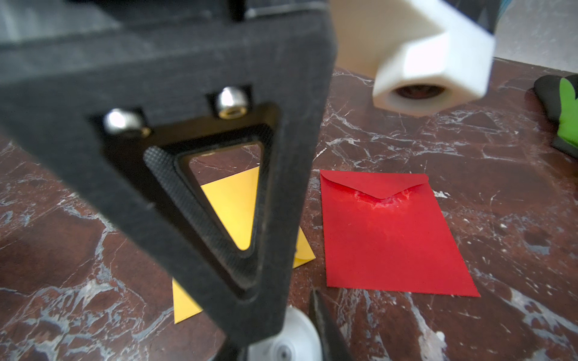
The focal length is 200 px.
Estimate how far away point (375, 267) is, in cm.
16.0
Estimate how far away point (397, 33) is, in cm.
6.5
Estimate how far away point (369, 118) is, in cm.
28.3
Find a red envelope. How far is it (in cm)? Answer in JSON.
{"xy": [390, 238], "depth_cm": 17.3}
